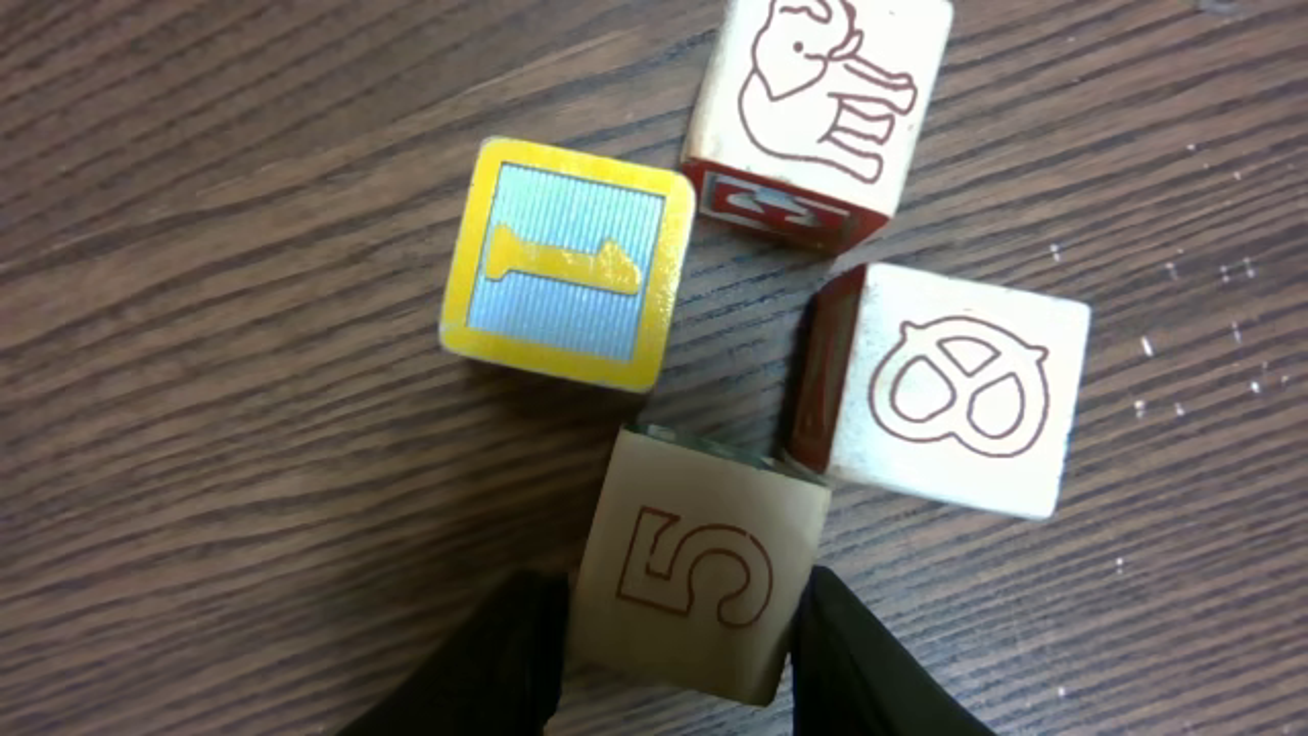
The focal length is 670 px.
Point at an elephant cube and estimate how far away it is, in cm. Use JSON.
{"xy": [810, 111], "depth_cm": 8.7}
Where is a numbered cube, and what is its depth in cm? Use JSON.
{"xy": [706, 530], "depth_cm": 8.5}
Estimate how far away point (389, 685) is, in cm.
11.6
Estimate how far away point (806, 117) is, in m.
0.087
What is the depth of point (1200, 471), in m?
0.115
